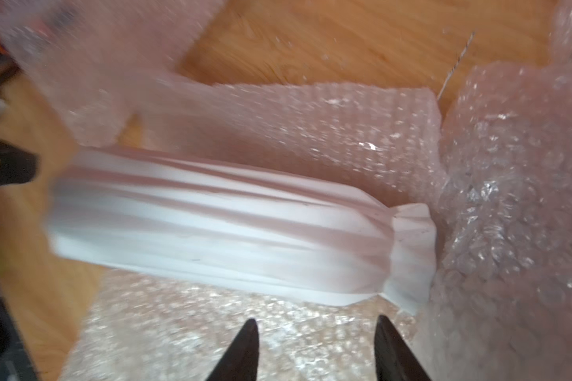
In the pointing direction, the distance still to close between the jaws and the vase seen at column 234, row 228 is 0.069 meters.
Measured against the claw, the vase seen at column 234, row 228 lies left.
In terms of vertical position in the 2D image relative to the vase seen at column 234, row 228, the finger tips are further down.
